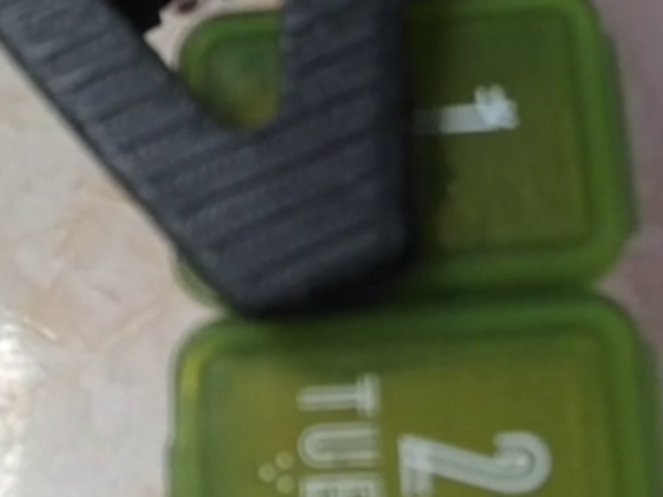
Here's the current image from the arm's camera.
Prompt: Find which of the point at (533, 247) and the point at (49, 489) lies farther from the camera.
Response: point at (49, 489)

Prompt: Along the viewing direction, how far away is the point at (27, 287)? I need it in metres. No need to be exact.
Response: 0.22

Prompt: i need the depth for the point at (629, 319)
I need it in metres. No need to be exact.
Response: 0.08

Prompt: Depth estimate for the point at (617, 107), please. I need it in metres. No need to be exact.
Response: 0.09

Prompt: Please report the distance between the lens and the point at (379, 305). I need it in metres. No need to be exact.
Response: 0.09

Prompt: Tell me the distance from the camera to the point at (311, 277). I need it in metres. No need to be exact.
Response: 0.08

